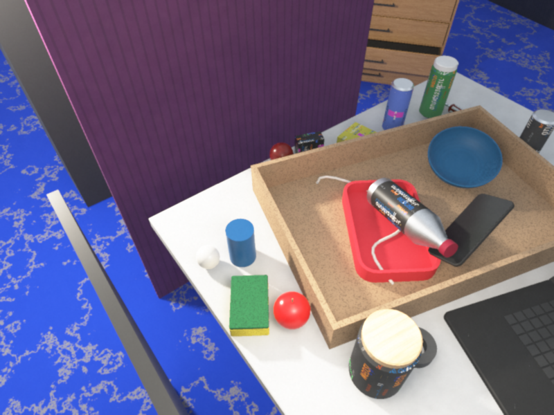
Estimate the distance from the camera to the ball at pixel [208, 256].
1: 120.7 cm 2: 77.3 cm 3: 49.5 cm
2: 77.3 cm

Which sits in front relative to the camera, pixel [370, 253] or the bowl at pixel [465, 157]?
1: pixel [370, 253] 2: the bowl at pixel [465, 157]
1: pixel [370, 253]

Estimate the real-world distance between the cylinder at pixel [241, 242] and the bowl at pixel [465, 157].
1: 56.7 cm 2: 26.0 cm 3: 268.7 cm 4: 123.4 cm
1: 56.7 cm

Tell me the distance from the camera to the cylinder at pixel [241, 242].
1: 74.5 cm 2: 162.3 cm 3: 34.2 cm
1: 74.5 cm

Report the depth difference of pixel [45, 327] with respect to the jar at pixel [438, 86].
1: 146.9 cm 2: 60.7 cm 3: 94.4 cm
2: 60.7 cm

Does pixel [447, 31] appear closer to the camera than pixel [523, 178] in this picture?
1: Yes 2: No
2: No

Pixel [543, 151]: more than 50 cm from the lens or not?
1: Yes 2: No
1: Yes

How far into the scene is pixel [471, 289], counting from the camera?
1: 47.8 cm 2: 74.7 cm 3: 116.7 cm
2: 74.7 cm

